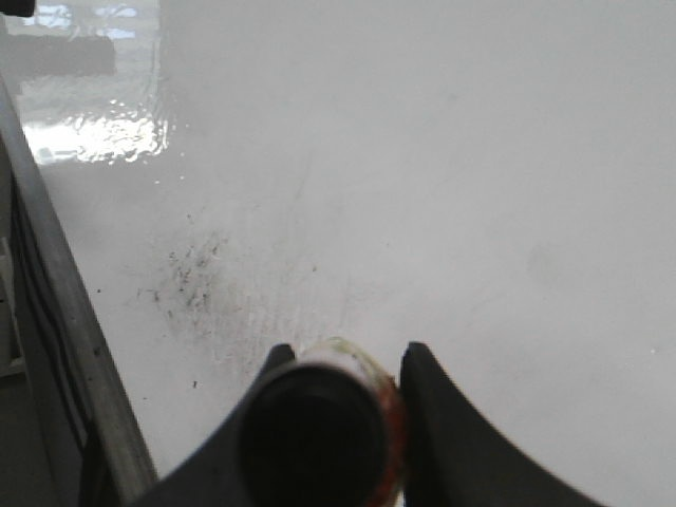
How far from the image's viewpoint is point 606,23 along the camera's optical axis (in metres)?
0.280

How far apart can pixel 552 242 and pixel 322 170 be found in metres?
0.139

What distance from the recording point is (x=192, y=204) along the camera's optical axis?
0.343 meters

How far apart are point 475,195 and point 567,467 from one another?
0.422 ft

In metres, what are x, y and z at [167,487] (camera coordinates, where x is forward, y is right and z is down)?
(0.065, -0.022, 0.031)

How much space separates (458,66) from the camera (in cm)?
30.8

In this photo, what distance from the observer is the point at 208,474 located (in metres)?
0.067

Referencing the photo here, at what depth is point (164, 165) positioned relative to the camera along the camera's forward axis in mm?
374

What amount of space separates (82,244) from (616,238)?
330 millimetres

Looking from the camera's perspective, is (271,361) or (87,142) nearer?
(271,361)

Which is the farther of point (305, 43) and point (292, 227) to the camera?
point (305, 43)

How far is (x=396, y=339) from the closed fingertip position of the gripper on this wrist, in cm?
13.1

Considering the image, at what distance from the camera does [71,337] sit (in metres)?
0.317

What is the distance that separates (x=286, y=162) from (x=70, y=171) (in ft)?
0.659

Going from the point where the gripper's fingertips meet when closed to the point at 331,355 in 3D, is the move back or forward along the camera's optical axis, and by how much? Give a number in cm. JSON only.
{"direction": "forward", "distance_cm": 8.7}

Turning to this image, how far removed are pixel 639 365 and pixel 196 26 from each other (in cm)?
41.3

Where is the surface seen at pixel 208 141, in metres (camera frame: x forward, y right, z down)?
(0.368, -0.095, -0.072)

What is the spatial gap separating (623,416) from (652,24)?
200mm

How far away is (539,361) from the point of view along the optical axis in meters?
0.216

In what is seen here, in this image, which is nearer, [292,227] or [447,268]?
[447,268]

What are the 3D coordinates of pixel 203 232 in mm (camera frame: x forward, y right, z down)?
(327, -88, -6)

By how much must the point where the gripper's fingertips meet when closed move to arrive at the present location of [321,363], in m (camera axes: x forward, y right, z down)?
(-0.016, -0.005, -0.008)

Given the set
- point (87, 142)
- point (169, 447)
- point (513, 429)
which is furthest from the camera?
point (87, 142)

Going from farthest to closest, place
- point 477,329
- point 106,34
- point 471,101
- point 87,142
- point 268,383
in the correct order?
point 106,34 > point 87,142 > point 471,101 > point 477,329 > point 268,383

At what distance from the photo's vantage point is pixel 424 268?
0.256 meters

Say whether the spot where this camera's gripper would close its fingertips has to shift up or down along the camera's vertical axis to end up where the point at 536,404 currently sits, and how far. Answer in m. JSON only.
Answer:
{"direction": "down", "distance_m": 0.033}

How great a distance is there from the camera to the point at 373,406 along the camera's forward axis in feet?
0.278
